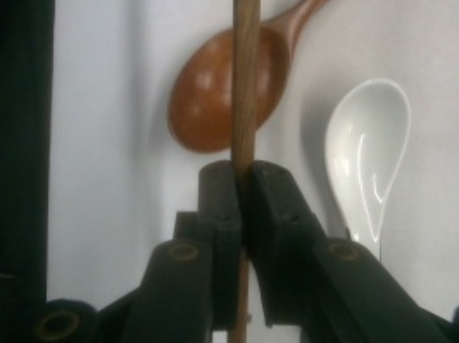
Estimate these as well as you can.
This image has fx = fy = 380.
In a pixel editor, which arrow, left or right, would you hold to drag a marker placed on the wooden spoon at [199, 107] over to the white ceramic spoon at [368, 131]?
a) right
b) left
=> a
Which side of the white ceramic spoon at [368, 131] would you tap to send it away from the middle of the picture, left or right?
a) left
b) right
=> a
